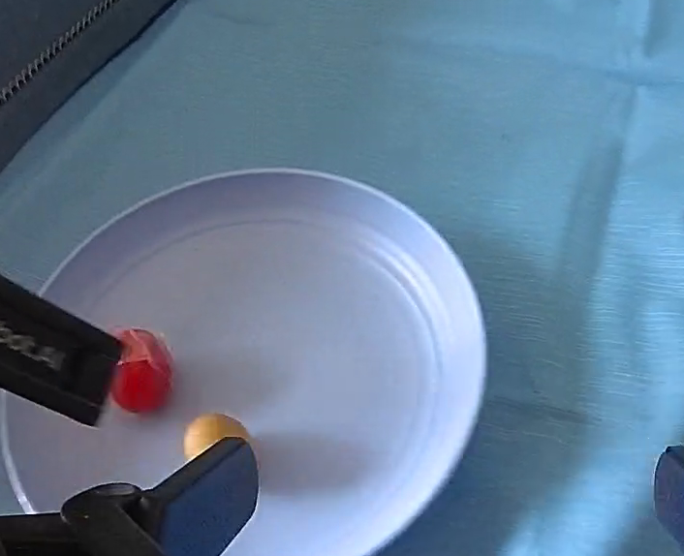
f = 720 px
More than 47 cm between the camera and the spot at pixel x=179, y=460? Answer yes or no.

no

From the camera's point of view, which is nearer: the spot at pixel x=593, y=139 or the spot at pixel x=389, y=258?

Closer: the spot at pixel x=389, y=258

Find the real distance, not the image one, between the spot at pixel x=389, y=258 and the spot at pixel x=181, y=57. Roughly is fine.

Close to 22 cm.

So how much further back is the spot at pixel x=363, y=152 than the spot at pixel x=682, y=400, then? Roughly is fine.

That's about 13 cm.

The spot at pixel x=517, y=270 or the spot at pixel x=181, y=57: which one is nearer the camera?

The spot at pixel x=517, y=270, it seems.

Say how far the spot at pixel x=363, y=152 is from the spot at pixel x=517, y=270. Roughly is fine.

Close to 11 cm.

